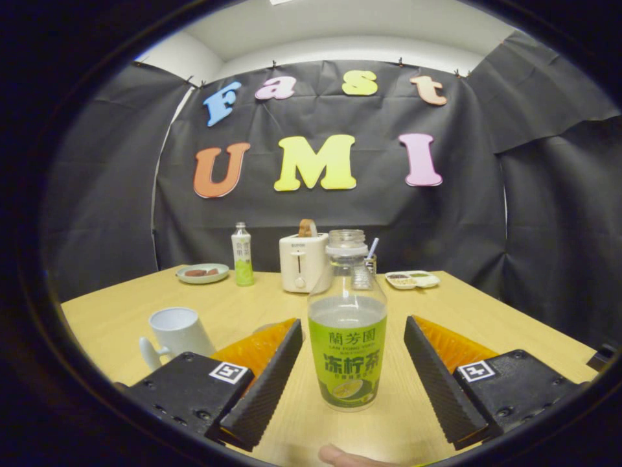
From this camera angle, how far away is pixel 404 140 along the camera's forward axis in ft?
2.447

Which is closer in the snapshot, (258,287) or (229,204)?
(258,287)

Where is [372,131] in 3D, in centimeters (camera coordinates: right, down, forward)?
(24.5, -51.2, 78.0)

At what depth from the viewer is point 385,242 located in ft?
2.471

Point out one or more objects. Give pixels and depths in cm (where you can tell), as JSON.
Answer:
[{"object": "white toaster", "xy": [303, 261], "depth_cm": 52.5}, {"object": "wooden table", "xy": [504, 324], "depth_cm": 20.9}, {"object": "small divided dish", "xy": [412, 279], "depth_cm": 52.3}, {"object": "clear juice bottle", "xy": [347, 324]}, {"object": "white cup", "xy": [177, 332]}, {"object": "green label", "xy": [242, 255], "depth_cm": 59.2}]

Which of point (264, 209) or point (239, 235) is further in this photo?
point (264, 209)

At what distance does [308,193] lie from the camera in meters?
0.809

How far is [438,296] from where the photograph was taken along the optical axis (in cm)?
42.1

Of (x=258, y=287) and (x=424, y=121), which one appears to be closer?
(x=258, y=287)

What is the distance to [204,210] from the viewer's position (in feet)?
2.865

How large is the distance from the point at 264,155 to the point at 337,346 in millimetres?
895

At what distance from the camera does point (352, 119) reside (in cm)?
79.6

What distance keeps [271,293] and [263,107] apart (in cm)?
97.9

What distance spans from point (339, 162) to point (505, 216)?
2.608 feet

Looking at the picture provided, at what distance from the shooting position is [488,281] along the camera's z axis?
0.641 metres

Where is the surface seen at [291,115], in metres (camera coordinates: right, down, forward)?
(-0.127, -0.636, 0.836)

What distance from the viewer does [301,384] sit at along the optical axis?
0.612 feet

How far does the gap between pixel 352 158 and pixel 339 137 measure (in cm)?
13.4
